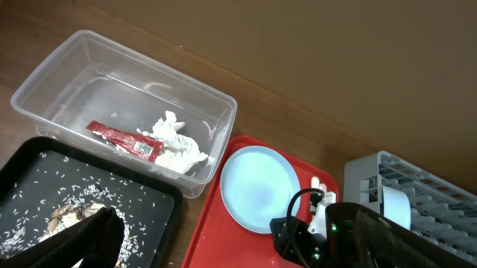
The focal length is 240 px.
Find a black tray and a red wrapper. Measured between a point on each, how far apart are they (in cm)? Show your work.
Black tray: pixel (151, 202), depth ≈ 44.2 cm
Red wrapper: pixel (141, 145), depth ≈ 44.4 cm
Offset in the image plane ≈ 10.5 cm
Depth offset = 44.4 - 44.2 = 0.2 cm
Total distance = sqrt(offset in the image plane^2 + depth offset^2) = sqrt(10.5^2 + 0.2^2) = 10.5 cm
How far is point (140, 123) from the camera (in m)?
0.492
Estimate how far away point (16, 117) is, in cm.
42.2
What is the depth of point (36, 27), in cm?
50.4
